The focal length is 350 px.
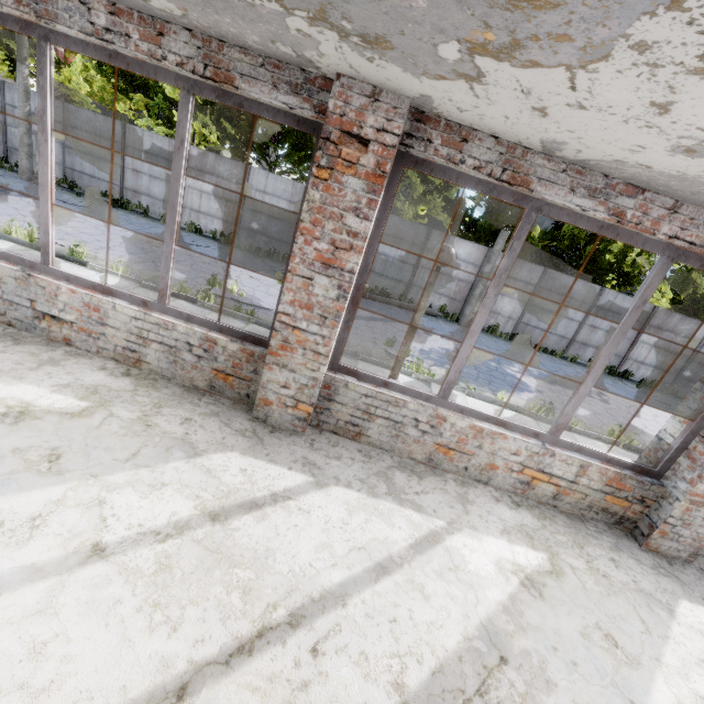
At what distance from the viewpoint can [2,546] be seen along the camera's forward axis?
2047mm

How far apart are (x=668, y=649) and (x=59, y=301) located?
6.43 metres

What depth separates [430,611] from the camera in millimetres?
2494

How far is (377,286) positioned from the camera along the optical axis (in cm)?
1761

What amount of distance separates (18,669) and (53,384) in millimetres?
2443

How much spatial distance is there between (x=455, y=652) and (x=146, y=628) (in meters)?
1.89

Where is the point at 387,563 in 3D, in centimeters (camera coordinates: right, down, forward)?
(28, 164, 273)

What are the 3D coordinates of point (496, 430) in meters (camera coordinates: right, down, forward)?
(1.55, 0.84, 3.78)

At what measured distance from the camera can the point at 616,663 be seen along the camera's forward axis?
2.57m

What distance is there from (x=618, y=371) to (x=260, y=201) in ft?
66.0

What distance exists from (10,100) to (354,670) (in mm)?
25868

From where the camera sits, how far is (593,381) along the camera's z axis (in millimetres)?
3594

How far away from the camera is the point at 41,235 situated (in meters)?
3.65

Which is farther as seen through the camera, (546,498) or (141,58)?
(546,498)

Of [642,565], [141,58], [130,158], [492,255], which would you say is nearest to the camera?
[141,58]

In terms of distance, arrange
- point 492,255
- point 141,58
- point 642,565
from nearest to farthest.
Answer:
1. point 141,58
2. point 642,565
3. point 492,255

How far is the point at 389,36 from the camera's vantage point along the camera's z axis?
186cm

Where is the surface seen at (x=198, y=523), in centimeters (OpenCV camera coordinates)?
(-111, 124, 255)

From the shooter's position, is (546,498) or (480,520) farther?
(546,498)

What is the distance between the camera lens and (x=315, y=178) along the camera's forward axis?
2906 millimetres

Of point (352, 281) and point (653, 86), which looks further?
point (352, 281)

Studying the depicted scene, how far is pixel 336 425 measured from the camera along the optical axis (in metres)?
3.96

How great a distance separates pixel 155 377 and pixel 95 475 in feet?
4.83
